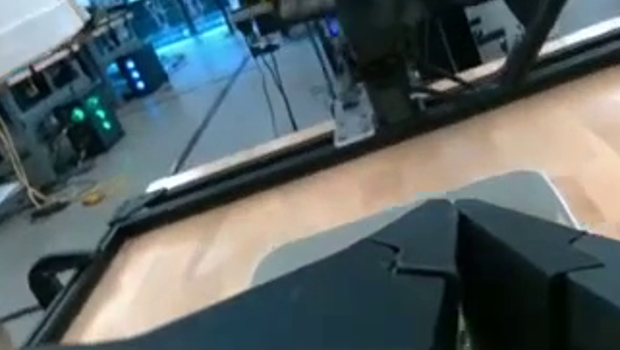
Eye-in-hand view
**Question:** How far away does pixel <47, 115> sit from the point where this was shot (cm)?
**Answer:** Roughly 416.4 cm.

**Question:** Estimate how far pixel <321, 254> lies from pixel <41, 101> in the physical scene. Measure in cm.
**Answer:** Roughly 413.3 cm.

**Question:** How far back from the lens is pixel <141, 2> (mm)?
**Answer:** Roughly 4529 mm.

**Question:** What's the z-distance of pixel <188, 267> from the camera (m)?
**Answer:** Roughly 0.654 m.

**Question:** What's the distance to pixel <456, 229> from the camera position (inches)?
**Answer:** Roughly 3.4 in.

